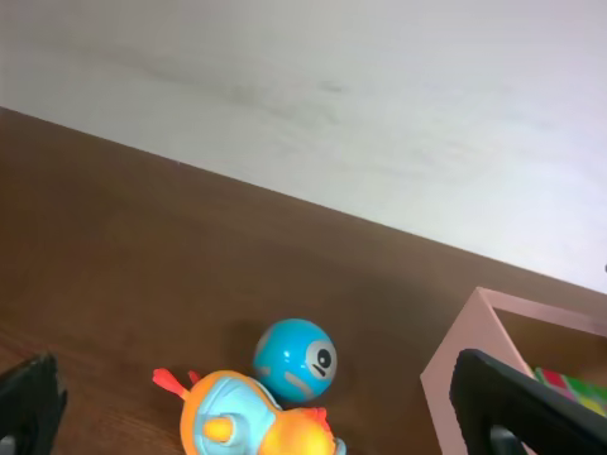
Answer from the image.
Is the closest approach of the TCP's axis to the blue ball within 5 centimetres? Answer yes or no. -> no
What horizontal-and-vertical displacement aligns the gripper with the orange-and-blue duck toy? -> 1.3 centimetres left, then 11.9 centimetres down
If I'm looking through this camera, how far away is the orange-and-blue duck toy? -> 22.0 centimetres
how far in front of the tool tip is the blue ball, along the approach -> 13.7 centimetres
